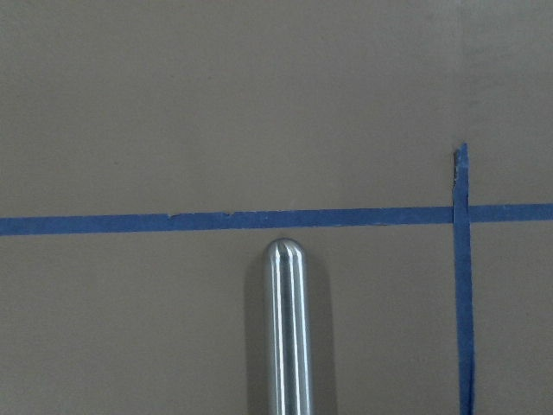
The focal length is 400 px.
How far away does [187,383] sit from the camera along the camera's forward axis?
22.4 centimetres

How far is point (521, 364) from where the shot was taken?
233mm

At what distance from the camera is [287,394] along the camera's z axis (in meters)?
0.215

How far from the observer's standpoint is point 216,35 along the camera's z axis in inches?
9.00

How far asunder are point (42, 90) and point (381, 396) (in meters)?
0.257

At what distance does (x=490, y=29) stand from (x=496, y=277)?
14.6cm

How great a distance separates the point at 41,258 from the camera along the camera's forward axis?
22.1 cm

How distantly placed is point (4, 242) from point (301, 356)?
17.4 centimetres

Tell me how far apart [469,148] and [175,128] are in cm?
17.0

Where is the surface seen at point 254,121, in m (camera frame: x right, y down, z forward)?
(-0.013, -0.050, 0.229)

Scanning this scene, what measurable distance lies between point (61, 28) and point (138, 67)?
4.8 centimetres

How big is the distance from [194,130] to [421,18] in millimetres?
147

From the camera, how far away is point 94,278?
0.730 feet

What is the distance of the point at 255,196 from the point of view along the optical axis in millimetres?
228

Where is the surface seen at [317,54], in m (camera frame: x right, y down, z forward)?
(0.023, -0.090, 0.231)

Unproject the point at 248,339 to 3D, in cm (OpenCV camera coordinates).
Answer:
(-1.6, 7.3, 22.6)

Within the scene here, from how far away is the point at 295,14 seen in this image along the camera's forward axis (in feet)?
0.758

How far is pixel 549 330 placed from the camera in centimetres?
23.5
